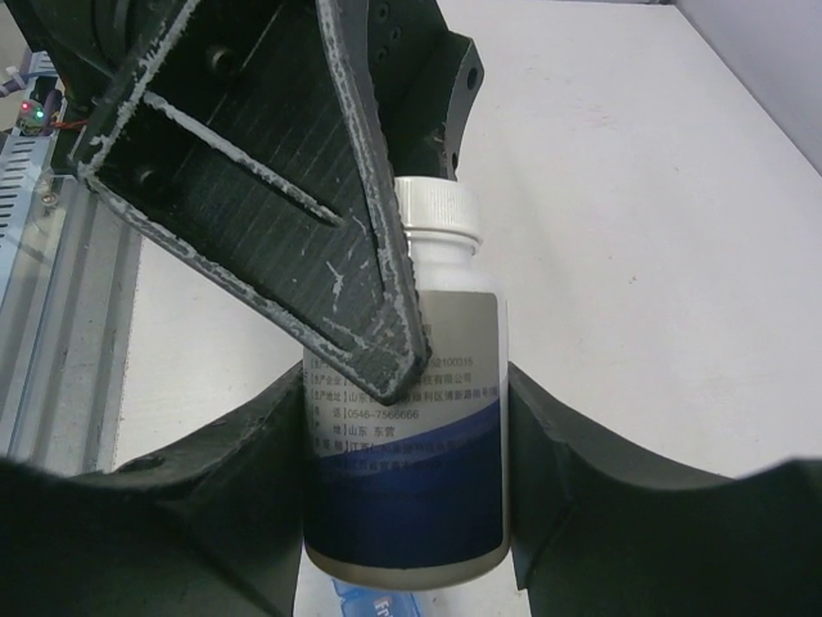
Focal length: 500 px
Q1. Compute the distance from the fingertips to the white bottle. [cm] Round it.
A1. 5 centimetres

